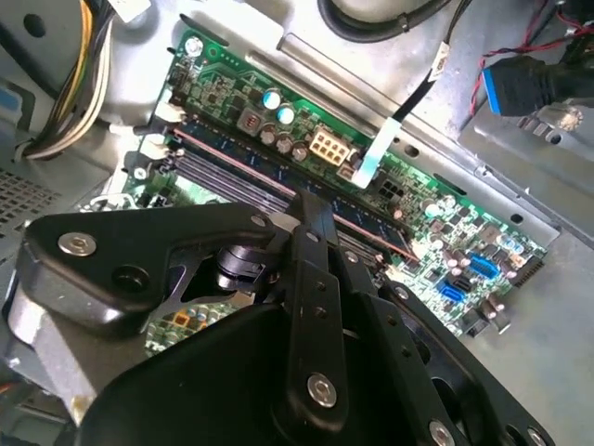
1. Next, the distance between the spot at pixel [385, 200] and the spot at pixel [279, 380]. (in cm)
16.0
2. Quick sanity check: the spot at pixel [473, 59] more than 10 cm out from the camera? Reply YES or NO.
YES
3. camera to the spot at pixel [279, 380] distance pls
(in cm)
6.5
